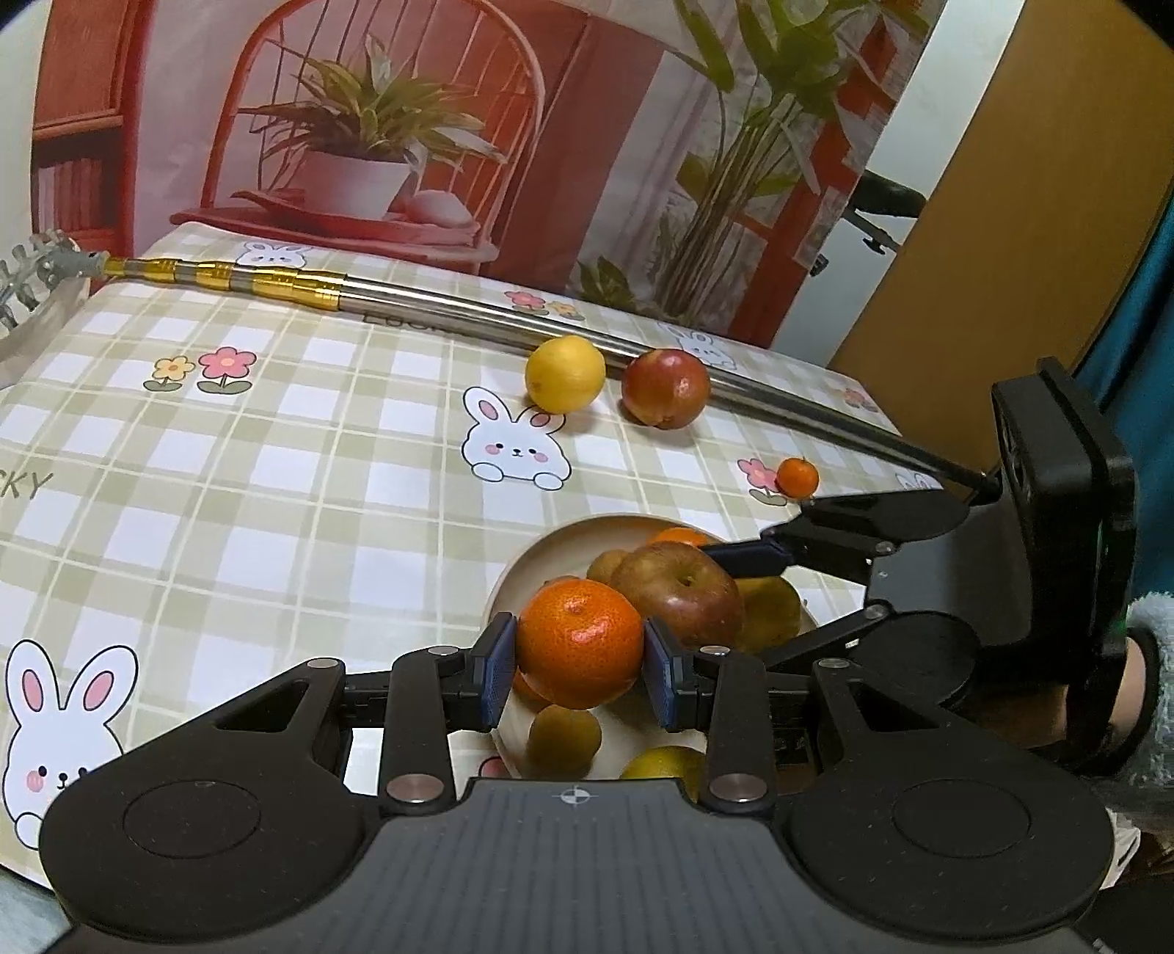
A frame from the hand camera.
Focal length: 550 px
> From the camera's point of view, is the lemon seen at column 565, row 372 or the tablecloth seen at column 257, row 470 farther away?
The farther one is the lemon.
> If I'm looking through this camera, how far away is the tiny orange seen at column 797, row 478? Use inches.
The camera is 16.3 inches from the tiny orange seen at column 797, row 478.
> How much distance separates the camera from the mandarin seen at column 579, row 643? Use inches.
Maybe 5.3 inches.
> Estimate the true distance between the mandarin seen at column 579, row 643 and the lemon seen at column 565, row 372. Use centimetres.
About 25.7 centimetres, straight-line.
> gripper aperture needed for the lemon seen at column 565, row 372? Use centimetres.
5.6 centimetres, roughly.
